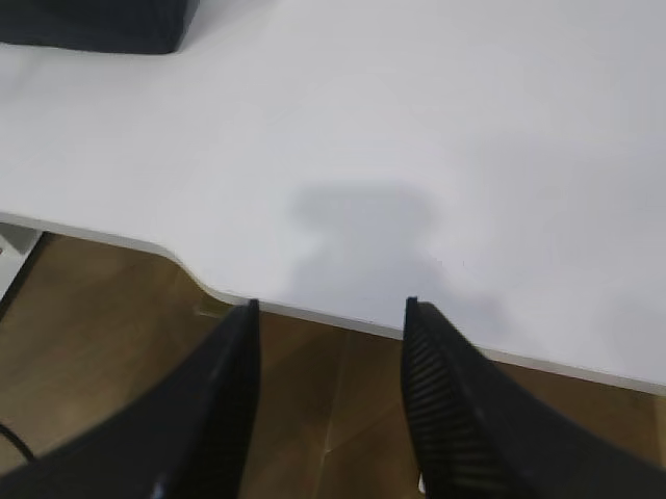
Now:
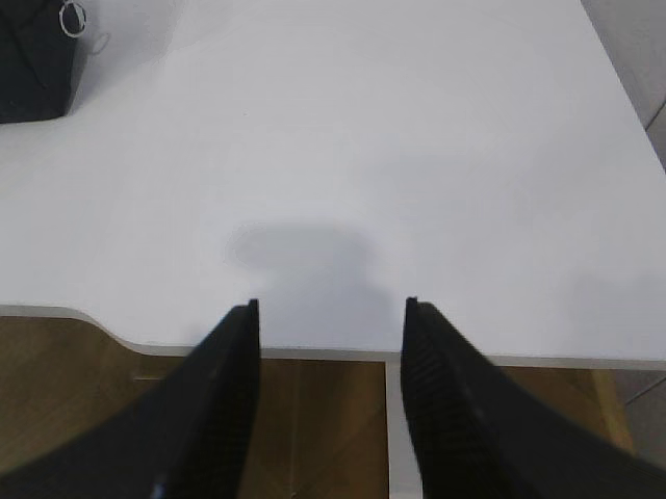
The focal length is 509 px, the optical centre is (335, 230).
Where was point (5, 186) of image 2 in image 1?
[114, 114]
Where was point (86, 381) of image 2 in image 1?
[154, 306]
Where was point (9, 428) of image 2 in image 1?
[81, 337]
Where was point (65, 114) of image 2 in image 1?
[175, 50]
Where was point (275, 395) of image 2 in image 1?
[325, 353]
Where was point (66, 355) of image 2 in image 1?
[139, 279]
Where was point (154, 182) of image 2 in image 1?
[253, 130]
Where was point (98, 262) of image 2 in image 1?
[192, 202]
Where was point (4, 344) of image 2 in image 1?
[86, 259]
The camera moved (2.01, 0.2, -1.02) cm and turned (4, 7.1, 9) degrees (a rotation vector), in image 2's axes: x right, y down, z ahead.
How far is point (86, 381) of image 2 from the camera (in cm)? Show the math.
Match in image 1: (154, 306)
Lens distortion: small
Without the rotation = (154, 306) rotated by (-4, -7.1, -9) degrees = (94, 382)
Shift in x = 94 − 86 = 8 px, too small to triangulate
Depth by eye ≈ 113.0 cm
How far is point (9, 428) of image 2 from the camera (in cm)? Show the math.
Match in image 1: (81, 337)
Lens distortion: small
Without the rotation = (81, 337) rotated by (-4, -7.1, -9) degrees = (16, 432)
Shift in x = 16 − 9 = 7 px, too small to triangulate
Depth by eye ≈ 106.7 cm
